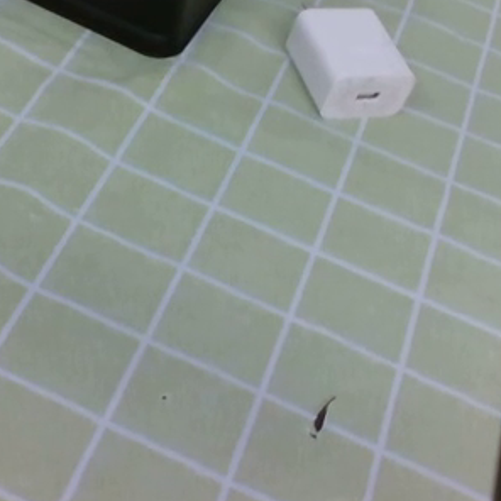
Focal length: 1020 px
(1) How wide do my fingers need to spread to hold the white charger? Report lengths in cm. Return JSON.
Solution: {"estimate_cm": 4.9}
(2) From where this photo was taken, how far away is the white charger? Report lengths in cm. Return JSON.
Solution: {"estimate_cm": 50.2}
